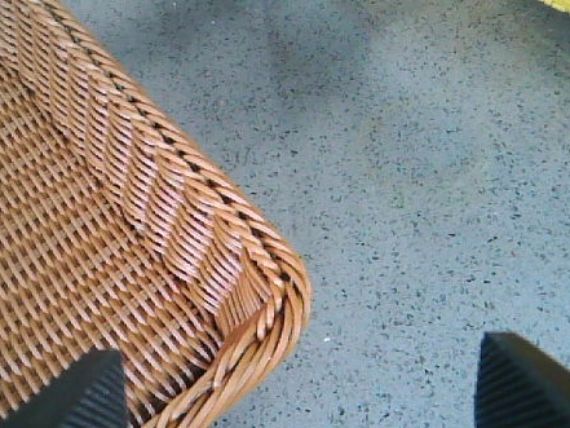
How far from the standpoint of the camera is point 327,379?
0.937ft

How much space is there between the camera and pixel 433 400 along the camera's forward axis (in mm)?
274

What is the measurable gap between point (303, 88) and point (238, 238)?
15.7 centimetres

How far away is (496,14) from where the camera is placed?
395 mm

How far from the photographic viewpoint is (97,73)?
314 millimetres

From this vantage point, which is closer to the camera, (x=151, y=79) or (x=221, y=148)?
(x=221, y=148)

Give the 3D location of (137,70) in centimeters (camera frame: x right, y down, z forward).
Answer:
(-9.3, -9.1, 40.9)

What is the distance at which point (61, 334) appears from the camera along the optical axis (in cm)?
30.2

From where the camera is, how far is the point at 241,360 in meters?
0.227

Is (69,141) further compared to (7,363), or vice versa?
(69,141)

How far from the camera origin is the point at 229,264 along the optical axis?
0.273 meters

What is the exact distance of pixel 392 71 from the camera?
1.259 ft

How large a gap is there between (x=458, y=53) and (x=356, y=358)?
202 mm

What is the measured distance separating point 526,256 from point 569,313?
33mm

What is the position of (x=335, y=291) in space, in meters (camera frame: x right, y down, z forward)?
(0.025, 0.038, 0.309)

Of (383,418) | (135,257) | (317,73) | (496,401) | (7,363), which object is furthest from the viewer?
(317,73)

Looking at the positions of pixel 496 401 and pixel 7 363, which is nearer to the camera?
pixel 496 401

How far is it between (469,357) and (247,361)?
112 millimetres

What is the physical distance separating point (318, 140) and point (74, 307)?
15.7 centimetres

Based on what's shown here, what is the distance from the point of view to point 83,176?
35.3cm

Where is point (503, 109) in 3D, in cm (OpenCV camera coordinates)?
(12.3, -5.9, 35.4)

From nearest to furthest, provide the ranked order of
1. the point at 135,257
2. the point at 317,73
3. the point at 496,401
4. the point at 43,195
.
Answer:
the point at 496,401 < the point at 135,257 < the point at 43,195 < the point at 317,73

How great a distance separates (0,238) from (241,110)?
0.487ft
